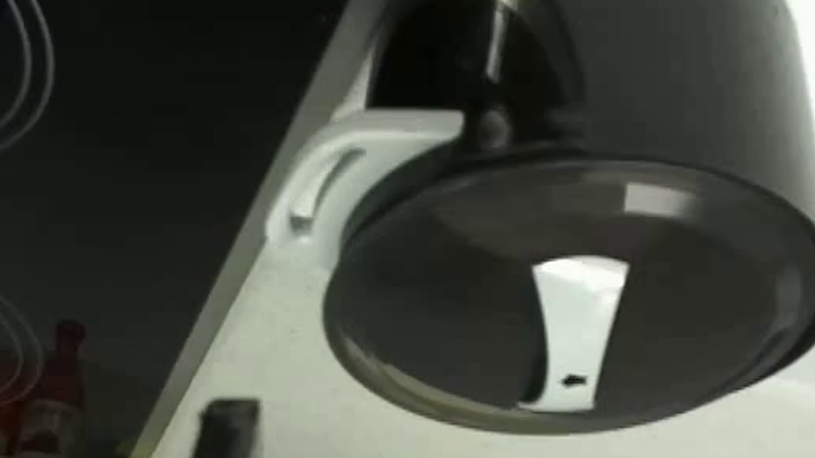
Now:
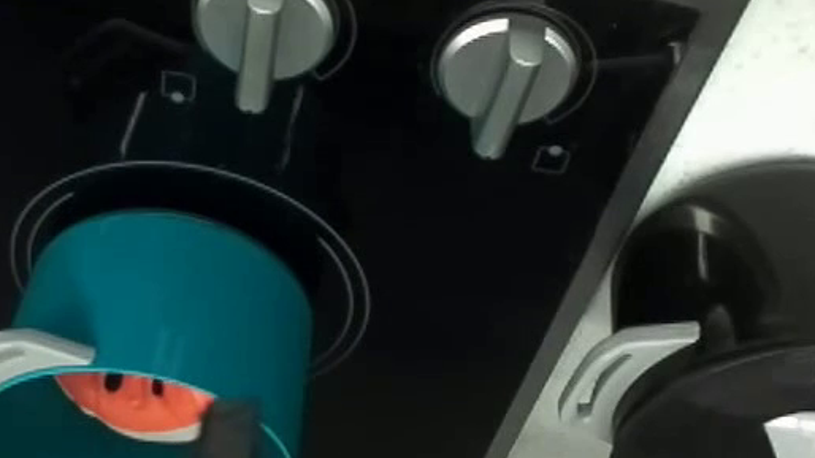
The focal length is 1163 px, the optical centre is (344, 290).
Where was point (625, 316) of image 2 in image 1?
[379, 99]
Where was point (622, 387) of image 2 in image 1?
[353, 196]
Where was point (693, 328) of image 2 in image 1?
[454, 120]
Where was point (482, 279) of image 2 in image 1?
[208, 40]
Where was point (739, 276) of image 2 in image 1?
[529, 55]
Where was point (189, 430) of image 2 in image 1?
out of view
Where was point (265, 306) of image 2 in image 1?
out of view
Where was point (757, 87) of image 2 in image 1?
out of view
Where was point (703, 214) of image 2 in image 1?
out of view
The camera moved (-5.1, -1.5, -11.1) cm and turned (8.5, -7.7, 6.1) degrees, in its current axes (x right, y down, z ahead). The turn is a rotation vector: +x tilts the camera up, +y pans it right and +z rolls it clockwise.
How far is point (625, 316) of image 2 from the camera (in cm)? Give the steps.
Same point in image 1: (379, 99)
Lens distortion: small
Without the rotation = (379, 99) rotated by (-8.5, 7.7, -6.1) degrees = (524, 261)
Shift in x = 524 − 625 = -101 px
Pixels from centre = 524 − 344 = 180 px
Depth = (focal length × move right − pixels from centre × move ahead) / shift = (1163 × (-5.1) − 180 × (-11.1)) / (-101) = (-5931.3 − (-1998)) / (-101) = -3933.3 / (-101) = 38.9 cm
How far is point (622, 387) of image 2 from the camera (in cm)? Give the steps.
Same point in image 1: (353, 196)
Lens distortion: small
Without the rotation = (353, 196) rotated by (-8.5, 7.7, -6.1) degrees = (509, 360)
Shift in x = 509 − 622 = -113 px
Pixels from centre = 509 − 344 = 165 px
Depth = (focal length × move right − pixels from centre × move ahead) / shift = (1163 × (-5.1) − 165 × (-11.1)) / (-113) = (-5931.3 − (-1831.5)) / (-113) = -4099.8 / (-113) = 36.3 cm
